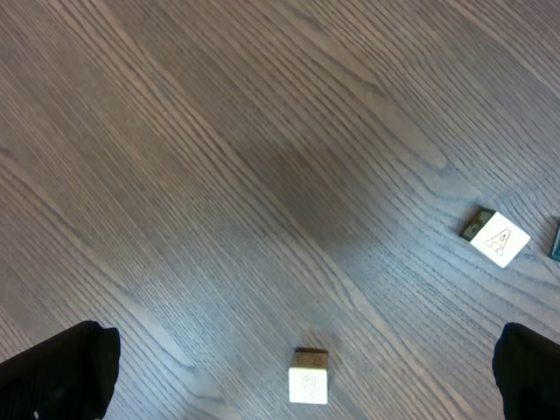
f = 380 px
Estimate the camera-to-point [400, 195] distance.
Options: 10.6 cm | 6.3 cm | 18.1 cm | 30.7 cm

30.7 cm

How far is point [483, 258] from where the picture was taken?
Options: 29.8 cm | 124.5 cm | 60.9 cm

29.8 cm

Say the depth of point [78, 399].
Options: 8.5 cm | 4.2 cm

8.5 cm

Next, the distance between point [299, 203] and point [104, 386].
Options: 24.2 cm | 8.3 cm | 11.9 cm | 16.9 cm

24.2 cm

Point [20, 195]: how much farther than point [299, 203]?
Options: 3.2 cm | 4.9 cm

4.9 cm

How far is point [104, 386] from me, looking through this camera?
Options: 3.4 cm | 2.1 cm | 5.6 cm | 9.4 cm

9.4 cm

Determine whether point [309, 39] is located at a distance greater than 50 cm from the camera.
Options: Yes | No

No

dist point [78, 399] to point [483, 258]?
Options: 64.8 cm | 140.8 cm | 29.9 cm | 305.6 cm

29.9 cm

